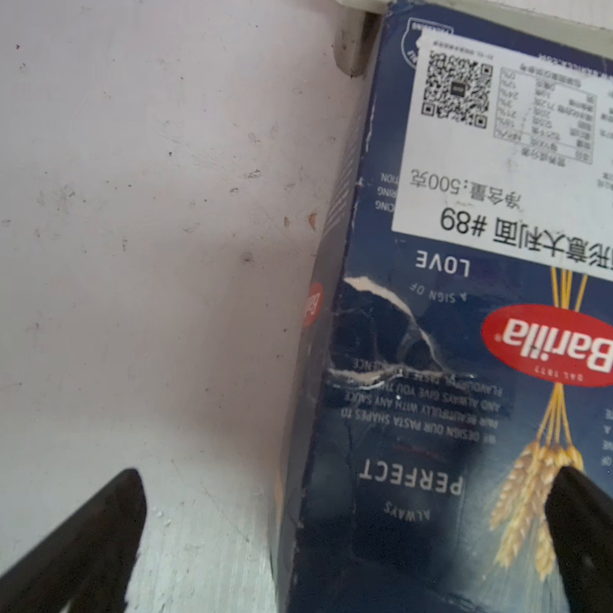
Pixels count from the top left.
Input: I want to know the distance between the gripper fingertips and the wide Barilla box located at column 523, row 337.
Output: 2.6 in, roughly.
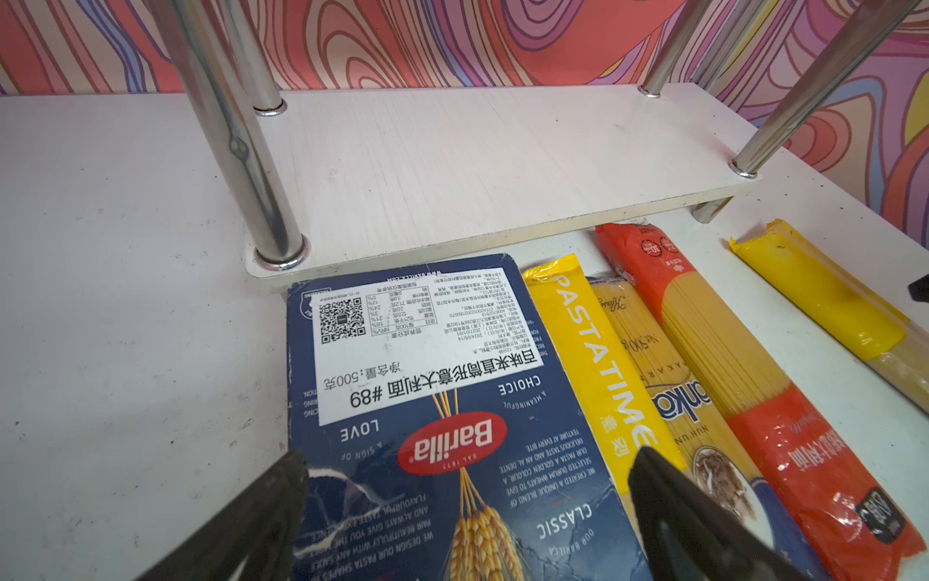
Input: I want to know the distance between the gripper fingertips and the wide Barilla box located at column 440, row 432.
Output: 2.3 in, roughly.
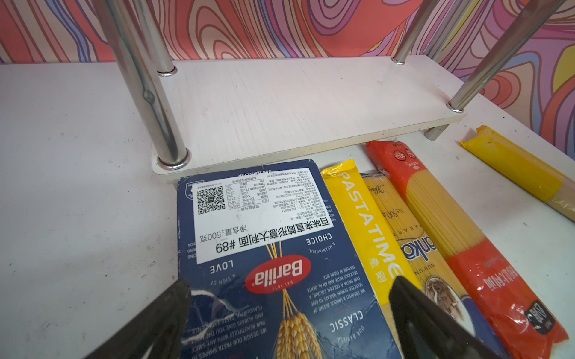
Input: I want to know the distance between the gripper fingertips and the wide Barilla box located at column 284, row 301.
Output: 2.4 in, roughly.
